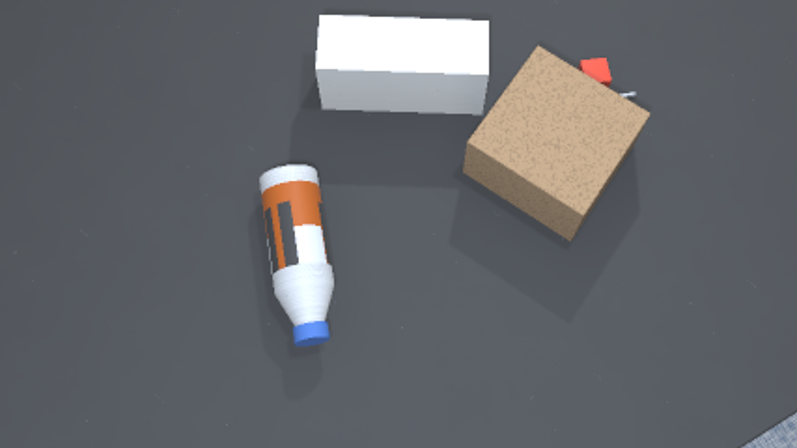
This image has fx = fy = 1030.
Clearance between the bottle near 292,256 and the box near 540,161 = 132 millimeters
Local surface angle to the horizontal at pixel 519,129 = 0°
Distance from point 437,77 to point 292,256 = 201 millimeters
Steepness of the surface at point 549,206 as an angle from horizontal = 89°
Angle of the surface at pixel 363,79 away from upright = 1°
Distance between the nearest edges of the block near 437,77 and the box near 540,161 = 17 millimeters
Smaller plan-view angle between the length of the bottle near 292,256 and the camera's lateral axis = 80°
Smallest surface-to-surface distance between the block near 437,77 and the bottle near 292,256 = 73 millimeters
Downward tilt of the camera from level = 72°
